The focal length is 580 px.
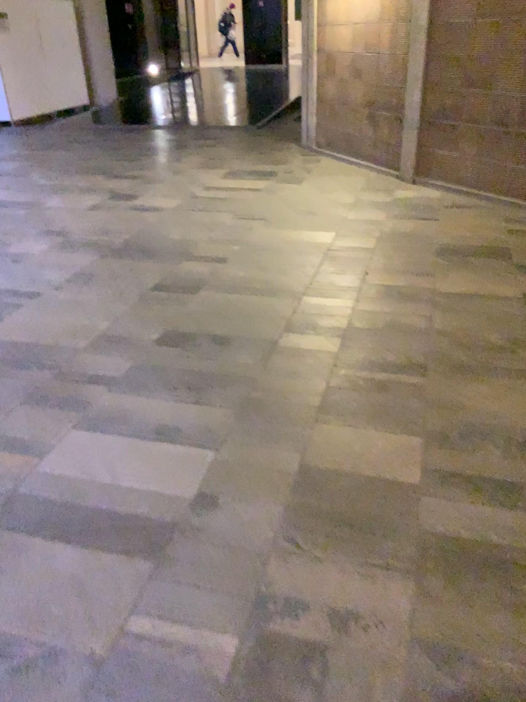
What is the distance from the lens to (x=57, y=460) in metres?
2.07

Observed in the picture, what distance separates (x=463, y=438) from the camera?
2.10m

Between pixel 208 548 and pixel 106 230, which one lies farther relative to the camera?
pixel 106 230

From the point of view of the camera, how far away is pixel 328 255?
12.5 feet

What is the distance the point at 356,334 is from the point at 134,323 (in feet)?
3.73

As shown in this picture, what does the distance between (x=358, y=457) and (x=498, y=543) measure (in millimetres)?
521

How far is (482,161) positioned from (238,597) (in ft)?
13.9

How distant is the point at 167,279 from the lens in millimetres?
3537

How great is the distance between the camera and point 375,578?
1.58 meters

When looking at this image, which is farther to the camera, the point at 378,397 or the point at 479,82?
the point at 479,82

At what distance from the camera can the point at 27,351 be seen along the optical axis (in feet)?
9.17

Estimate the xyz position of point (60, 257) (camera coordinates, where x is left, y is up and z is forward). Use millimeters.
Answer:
(1374, 583, 3969)

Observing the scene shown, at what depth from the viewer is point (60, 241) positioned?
14.1ft

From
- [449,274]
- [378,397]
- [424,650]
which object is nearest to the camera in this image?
[424,650]

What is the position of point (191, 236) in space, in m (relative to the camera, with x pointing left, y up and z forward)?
(0.51, 0.78, 4.25)

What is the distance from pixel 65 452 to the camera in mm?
2115

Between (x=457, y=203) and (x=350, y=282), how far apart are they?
1.98m

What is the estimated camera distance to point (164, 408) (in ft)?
7.70

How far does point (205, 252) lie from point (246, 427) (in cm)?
199

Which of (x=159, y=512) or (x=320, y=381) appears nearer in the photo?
(x=159, y=512)

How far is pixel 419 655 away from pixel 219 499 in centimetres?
75

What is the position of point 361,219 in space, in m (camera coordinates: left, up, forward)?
(-0.77, 0.95, 4.48)

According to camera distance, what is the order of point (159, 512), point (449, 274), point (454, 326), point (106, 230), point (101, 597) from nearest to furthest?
point (101, 597)
point (159, 512)
point (454, 326)
point (449, 274)
point (106, 230)
